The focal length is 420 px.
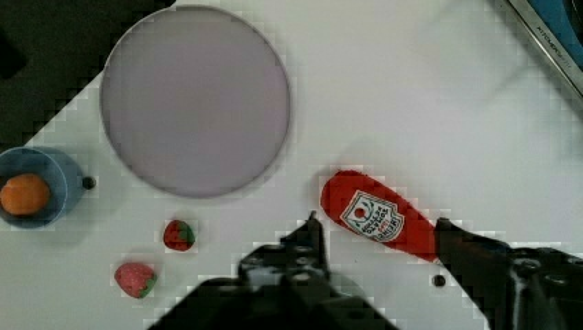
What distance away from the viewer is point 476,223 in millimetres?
581

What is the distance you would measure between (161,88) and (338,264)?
1.102ft

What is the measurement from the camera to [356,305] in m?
0.089

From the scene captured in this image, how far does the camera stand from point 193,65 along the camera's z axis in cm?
55.3

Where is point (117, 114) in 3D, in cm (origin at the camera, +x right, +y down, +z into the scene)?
(-23.5, -5.9, 55.3)

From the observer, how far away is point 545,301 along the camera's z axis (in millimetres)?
105

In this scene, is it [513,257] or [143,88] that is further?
[143,88]

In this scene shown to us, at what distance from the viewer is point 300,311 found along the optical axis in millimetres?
94

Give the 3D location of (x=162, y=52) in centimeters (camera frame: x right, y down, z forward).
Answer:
(-17.3, -13.8, 54.6)

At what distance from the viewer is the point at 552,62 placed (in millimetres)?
570

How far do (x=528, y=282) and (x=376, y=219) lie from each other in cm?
44.8

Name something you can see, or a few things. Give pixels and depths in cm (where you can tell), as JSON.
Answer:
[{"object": "ketchup", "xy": [374, 217], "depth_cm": 56.1}, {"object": "white table", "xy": [413, 103]}, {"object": "lilac-grey plate", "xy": [194, 103]}]

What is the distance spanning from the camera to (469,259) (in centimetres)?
15.2

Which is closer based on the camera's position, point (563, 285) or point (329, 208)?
point (563, 285)

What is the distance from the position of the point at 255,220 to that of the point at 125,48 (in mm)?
280

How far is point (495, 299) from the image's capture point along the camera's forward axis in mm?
133

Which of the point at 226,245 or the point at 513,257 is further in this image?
the point at 226,245

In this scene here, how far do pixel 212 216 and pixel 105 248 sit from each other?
14.8 centimetres
